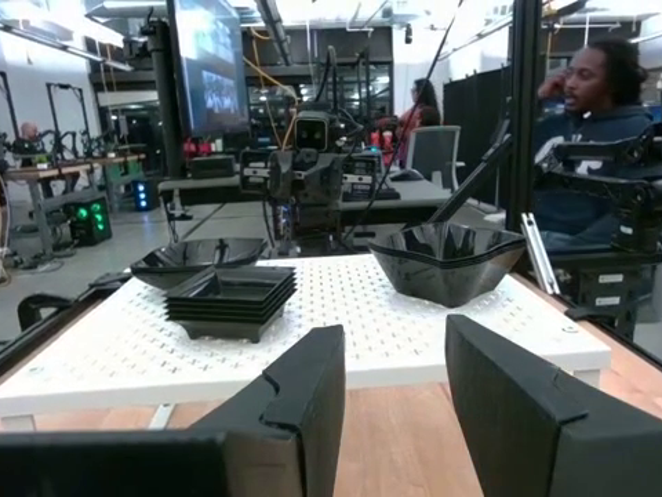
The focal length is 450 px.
> need distance the surface at <622, 391> to the surface at <330, 160>
In meters, please.
About 0.43 m
> From the camera, how far is the surface at <432, 196>, in meters?
About 1.21 m
> Does the surface at <88, 113> fall at a range of less than 6 m from the camera? Yes or no?
Yes
> how far between the surface at <509, 167> and the surface at <82, 113>
In meters, please.
About 4.72 m
> Which is farther out, the surface at <82, 113> or the surface at <3, 196>?
The surface at <82, 113>
> What's the camera depth reading for the surface at <622, 391>, in meters?
About 0.45 m
> Of the surface at <509, 167> and the surface at <330, 160>, which lies nearer to the camera?
The surface at <330, 160>
